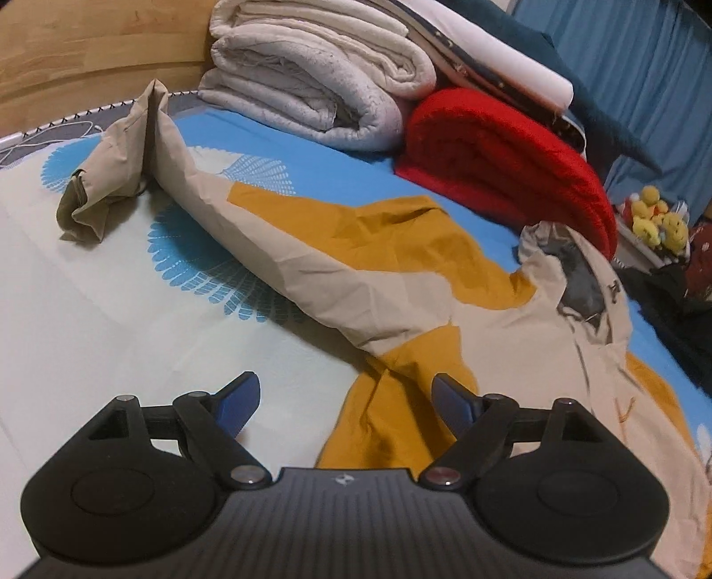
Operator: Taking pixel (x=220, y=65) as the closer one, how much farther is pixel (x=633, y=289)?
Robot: 11.8 centimetres
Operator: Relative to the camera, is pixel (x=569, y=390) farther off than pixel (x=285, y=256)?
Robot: yes
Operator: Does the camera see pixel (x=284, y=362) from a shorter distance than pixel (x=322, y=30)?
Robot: yes
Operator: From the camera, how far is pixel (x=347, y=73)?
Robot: 56.5 centimetres
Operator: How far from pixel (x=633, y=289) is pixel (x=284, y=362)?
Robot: 109.1 centimetres
